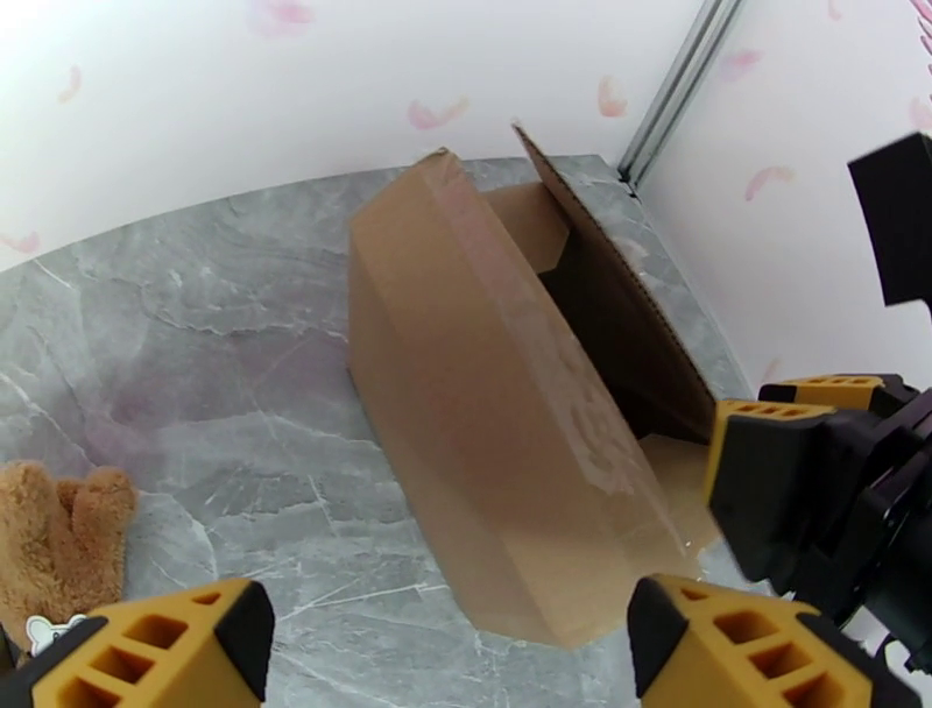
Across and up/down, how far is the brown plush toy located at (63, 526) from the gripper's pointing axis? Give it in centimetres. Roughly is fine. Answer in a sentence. The in-plane displacement from the gripper axis to the brown plush toy located at (63, 526) amounts to 27 centimetres left and 12 centimetres down.
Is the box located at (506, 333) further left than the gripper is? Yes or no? No
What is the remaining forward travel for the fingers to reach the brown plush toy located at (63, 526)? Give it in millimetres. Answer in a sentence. Projected onto the approach axis, the distance from the fingertips to the brown plush toy located at (63, 526) comes to 99 millimetres.
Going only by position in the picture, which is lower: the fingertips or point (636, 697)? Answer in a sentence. In the picture, point (636, 697) appears lower than the fingertips.
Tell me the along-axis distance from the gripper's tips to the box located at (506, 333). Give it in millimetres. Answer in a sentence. The forward offset of the box located at (506, 333) from the gripper's fingertips along the gripper's pointing direction is 121 millimetres.
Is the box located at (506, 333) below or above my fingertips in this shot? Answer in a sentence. In the shot, the box located at (506, 333) is above the fingertips.
